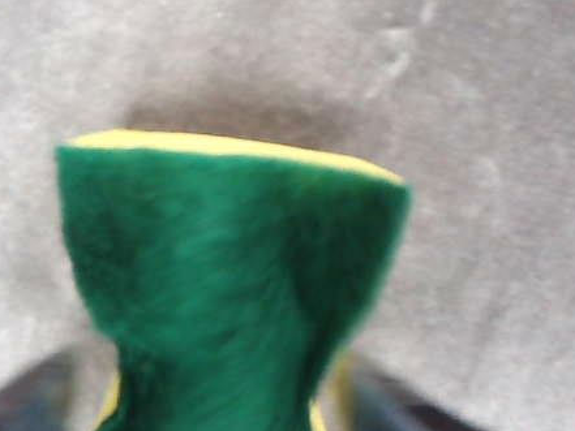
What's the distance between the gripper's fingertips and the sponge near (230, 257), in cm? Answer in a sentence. Distance from the claw tips to the sponge near (230, 257) is estimated at 3.9cm.
